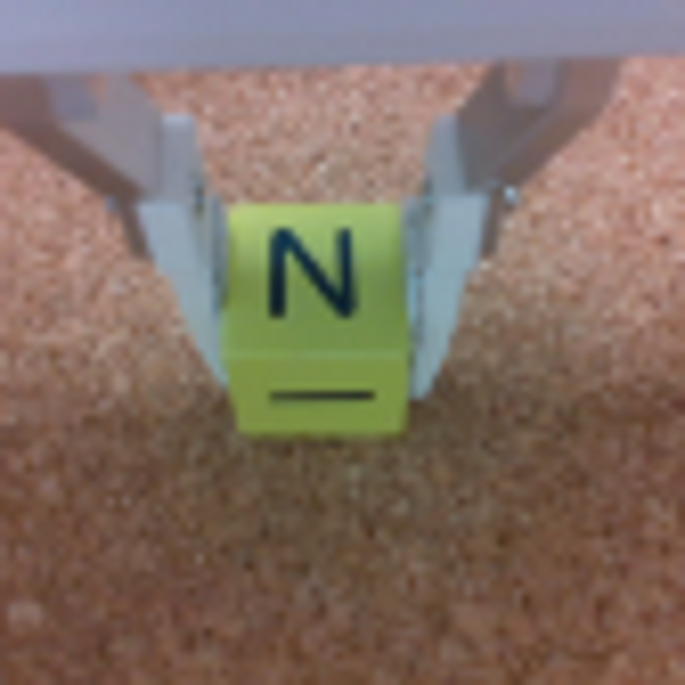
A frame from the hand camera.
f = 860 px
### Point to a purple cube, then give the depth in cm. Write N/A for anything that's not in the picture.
N/A

### Can you tell how far the yellow block is from the camera, in cm? Write N/A for anything that's not in the picture.
Looks like 16.2 cm.

